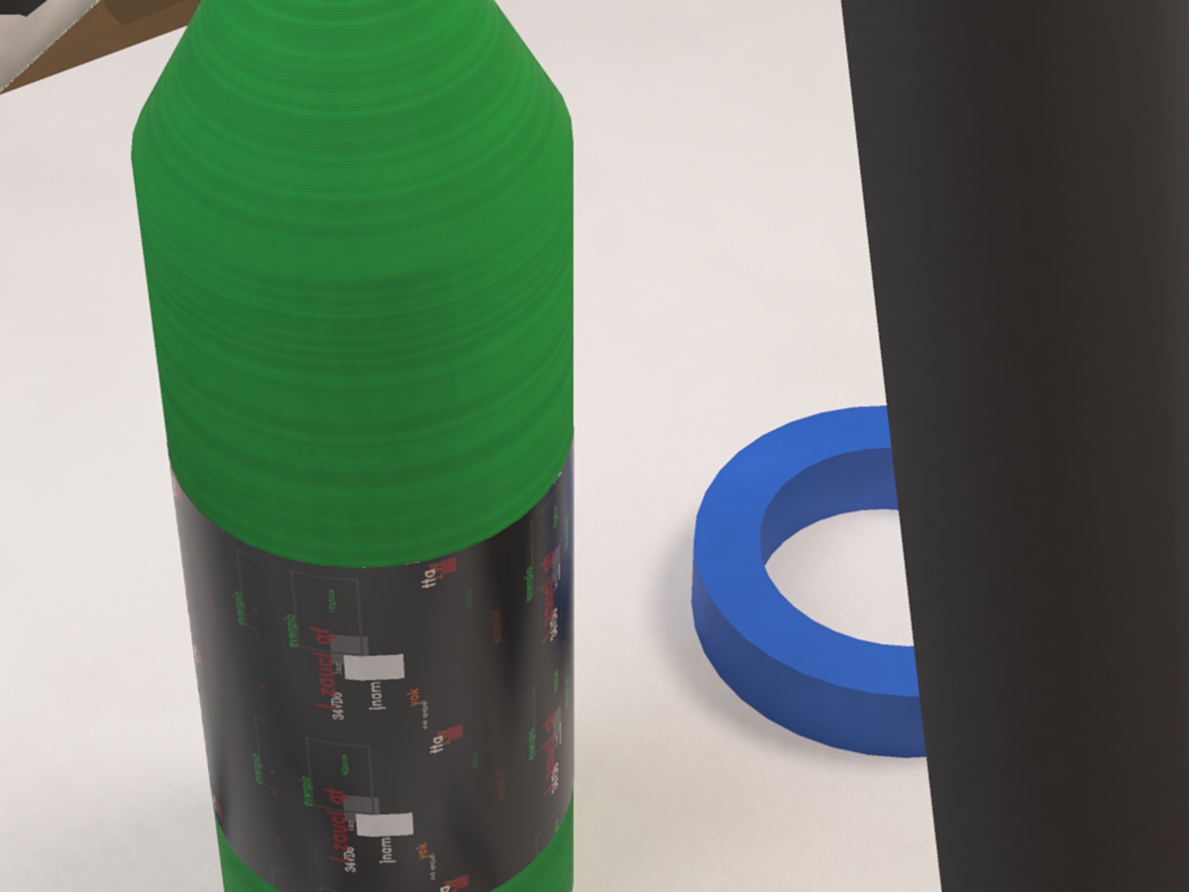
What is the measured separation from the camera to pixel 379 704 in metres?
0.644

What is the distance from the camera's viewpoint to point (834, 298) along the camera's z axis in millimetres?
919

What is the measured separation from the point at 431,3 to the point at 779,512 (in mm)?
302

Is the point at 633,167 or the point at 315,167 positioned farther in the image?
the point at 633,167

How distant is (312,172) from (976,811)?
0.201m

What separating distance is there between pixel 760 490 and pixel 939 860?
38.2 cm

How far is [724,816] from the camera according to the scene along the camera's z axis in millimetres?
768

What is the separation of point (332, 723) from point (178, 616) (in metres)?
0.180

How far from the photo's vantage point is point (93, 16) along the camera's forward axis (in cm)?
254.2

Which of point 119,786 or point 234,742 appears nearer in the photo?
point 234,742

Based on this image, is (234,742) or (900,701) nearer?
(234,742)

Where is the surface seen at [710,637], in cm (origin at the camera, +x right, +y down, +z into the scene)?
(3.1, 5.1, 80.1)

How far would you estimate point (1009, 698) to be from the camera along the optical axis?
15.82 inches

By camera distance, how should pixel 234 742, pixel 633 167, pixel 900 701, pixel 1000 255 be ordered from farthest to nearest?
pixel 633 167, pixel 900 701, pixel 234 742, pixel 1000 255

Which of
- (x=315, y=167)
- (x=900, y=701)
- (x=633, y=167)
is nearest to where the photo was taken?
(x=315, y=167)

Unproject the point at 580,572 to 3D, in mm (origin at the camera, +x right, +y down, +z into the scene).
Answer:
(-4, 35, 832)

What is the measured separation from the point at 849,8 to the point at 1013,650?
0.308 ft

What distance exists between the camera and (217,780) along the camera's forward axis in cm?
69.7

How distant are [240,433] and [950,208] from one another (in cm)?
27.1

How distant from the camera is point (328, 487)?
23.62 inches

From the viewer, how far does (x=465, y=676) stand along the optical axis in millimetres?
645

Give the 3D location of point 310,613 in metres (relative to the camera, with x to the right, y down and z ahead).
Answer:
(-0.060, 0.035, 0.626)

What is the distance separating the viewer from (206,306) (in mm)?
580
